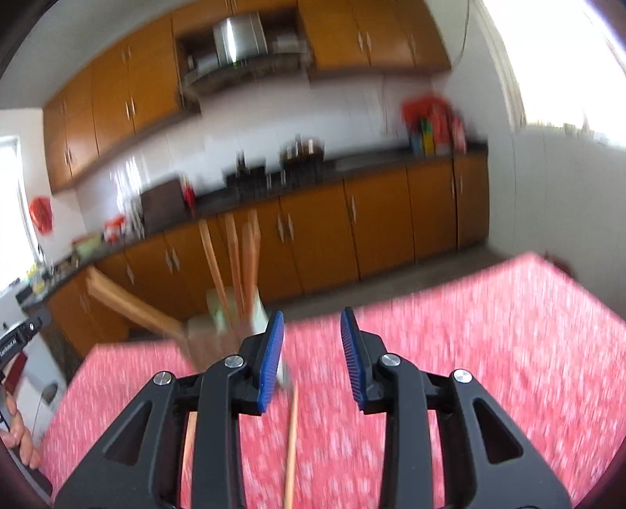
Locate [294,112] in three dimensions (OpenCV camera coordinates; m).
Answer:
(-0.144, -1.099, 1.640)

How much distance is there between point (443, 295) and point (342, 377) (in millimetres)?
261

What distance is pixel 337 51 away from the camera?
1.178 meters

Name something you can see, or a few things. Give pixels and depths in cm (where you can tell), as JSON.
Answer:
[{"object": "holder", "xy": [219, 309]}, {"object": "black casing", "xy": [16, 341]}, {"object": "loose chopstick", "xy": [292, 443], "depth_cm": 22.9}]

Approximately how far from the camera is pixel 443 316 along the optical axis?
374mm

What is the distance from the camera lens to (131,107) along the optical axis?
1100 millimetres

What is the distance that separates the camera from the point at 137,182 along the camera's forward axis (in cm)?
164.5

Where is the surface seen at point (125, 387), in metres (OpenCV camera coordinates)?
(-0.387, 0.276, 0.327)

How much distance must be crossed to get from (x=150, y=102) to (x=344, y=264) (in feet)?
5.806

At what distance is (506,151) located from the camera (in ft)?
3.739

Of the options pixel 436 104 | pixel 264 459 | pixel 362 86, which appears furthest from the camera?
pixel 362 86

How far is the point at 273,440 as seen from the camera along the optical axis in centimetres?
23.7

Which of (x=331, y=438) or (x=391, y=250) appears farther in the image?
(x=391, y=250)

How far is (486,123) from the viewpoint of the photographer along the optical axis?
1225 millimetres

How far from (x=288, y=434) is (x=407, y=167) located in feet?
4.797

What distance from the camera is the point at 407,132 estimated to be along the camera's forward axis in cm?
177.6

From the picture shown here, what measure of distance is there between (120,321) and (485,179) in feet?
10.083

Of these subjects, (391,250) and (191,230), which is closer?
(191,230)
